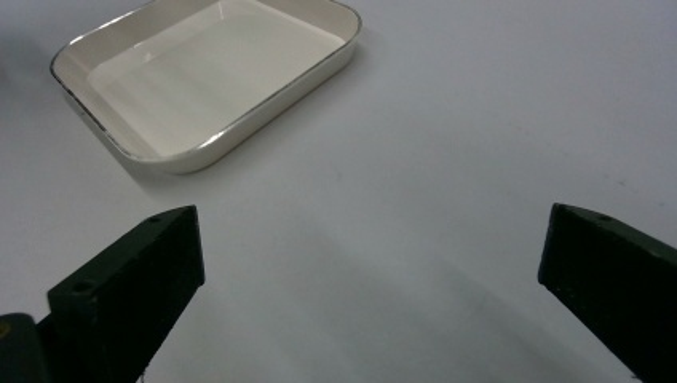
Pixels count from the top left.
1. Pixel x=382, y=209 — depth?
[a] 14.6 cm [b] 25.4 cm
[a] 14.6 cm
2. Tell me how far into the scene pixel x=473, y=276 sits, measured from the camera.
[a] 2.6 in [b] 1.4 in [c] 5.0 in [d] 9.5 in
[c] 5.0 in
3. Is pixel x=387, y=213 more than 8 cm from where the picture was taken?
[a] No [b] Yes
[b] Yes
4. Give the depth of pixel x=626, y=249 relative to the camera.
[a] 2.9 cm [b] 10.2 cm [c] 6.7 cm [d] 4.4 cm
[c] 6.7 cm
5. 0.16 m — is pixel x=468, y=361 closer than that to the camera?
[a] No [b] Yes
[b] Yes
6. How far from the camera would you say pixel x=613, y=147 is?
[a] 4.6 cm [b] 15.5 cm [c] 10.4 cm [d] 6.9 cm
[b] 15.5 cm
